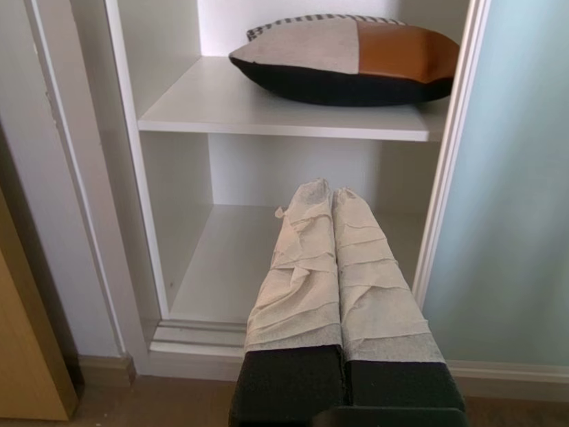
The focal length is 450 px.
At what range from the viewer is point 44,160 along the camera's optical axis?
68.2 centimetres

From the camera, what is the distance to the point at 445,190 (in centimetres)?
64.2

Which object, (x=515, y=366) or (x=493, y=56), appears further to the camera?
(x=515, y=366)

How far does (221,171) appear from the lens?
4.290ft

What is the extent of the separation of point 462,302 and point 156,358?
2.025 ft

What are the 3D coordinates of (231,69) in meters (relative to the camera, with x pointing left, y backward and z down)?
(0.121, -1.027, -0.330)

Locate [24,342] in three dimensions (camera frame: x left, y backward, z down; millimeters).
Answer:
(441, -749, 218)

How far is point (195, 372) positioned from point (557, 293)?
2.319ft

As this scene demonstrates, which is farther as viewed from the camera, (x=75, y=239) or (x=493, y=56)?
(x=75, y=239)

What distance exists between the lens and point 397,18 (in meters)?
1.070

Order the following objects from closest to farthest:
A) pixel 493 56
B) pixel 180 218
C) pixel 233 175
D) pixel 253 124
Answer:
pixel 493 56
pixel 253 124
pixel 180 218
pixel 233 175

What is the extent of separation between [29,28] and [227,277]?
69.3 centimetres

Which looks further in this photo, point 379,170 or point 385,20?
point 379,170

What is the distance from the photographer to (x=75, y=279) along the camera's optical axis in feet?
2.631

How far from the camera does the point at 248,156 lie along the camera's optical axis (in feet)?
4.188

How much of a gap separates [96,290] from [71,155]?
26.8 centimetres

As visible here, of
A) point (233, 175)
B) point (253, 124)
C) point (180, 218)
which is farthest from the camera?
point (233, 175)

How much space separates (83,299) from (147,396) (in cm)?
25.5

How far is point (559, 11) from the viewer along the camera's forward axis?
518 millimetres

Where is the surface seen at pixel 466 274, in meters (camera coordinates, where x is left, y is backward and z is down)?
(-0.297, -0.726, 0.100)

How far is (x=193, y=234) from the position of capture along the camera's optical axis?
3.830 feet

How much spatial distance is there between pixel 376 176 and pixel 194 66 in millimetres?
575

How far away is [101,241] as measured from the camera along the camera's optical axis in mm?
758
